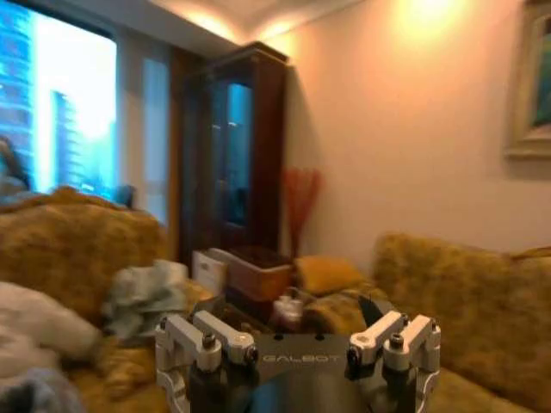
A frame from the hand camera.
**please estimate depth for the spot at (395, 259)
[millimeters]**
1795

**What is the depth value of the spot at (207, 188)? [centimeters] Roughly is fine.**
323

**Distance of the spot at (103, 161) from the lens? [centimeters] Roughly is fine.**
333

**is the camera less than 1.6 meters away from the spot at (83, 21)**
No

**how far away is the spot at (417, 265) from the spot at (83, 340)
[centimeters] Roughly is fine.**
181

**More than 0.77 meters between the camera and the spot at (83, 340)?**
Yes

